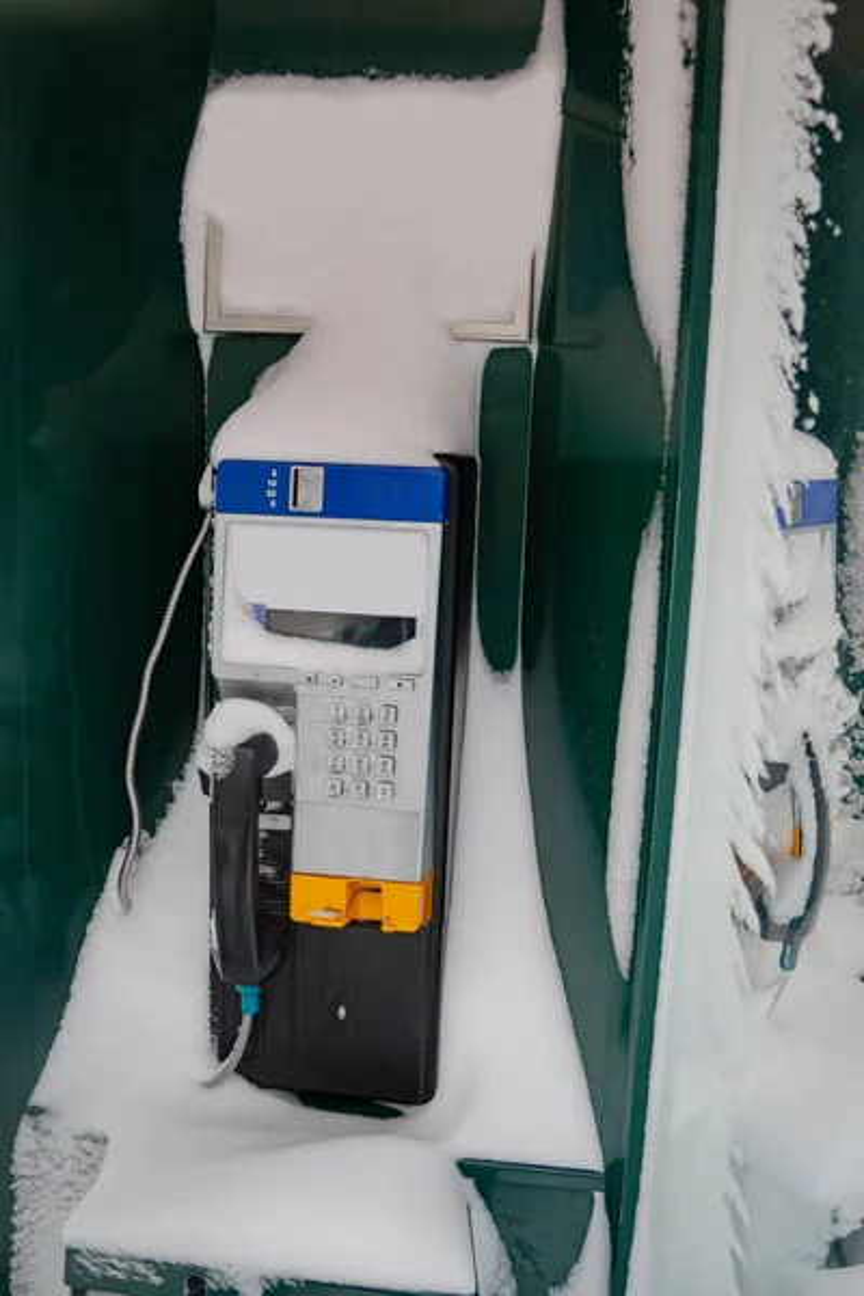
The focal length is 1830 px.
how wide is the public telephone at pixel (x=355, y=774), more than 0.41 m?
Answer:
No
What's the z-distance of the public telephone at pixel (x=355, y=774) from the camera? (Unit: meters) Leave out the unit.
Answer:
1.53
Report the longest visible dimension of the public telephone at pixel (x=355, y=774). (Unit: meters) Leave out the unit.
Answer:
0.53
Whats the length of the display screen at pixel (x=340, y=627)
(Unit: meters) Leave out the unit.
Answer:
0.13
